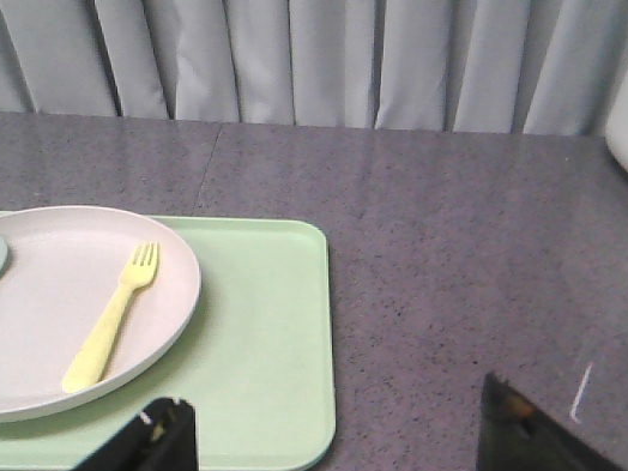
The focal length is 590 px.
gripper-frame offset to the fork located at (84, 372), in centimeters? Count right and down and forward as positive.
-15.9, 12.5, 24.0
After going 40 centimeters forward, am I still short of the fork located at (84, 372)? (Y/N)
N
